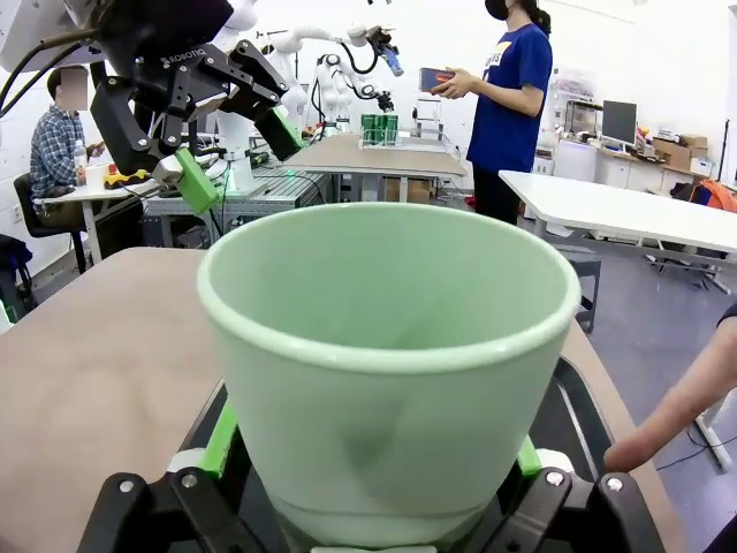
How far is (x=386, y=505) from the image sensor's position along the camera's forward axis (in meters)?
0.073

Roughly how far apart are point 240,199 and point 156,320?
1.062 metres

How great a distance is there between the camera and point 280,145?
294 millimetres

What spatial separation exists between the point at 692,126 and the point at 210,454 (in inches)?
187.69

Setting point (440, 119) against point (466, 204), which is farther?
point (466, 204)

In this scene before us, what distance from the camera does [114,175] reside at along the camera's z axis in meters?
1.407

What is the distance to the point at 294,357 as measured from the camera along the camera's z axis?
5.7 centimetres

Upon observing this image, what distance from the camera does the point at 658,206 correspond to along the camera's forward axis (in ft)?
3.326

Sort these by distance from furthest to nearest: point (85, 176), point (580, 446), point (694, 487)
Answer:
point (85, 176), point (694, 487), point (580, 446)

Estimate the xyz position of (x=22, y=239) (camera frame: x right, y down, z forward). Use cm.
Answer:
(-245.3, -32.8, 216.8)

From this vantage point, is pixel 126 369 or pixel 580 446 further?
pixel 126 369

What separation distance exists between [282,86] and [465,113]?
3.771 meters

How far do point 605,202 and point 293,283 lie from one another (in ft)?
3.549

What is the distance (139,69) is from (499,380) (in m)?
0.261

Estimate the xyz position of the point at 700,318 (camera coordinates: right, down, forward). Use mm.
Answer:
(2250, 224, 2180)

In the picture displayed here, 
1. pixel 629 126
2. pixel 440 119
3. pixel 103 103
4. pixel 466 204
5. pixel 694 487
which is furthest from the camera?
pixel 466 204

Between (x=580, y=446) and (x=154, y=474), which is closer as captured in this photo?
(x=154, y=474)

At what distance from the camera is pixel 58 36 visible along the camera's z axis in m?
0.171

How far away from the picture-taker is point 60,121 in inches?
63.17

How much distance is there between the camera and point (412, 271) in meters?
0.124

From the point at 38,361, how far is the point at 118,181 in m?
1.404

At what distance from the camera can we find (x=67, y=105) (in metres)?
1.635

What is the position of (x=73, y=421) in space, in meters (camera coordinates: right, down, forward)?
(-0.217, 0.099, 0.236)
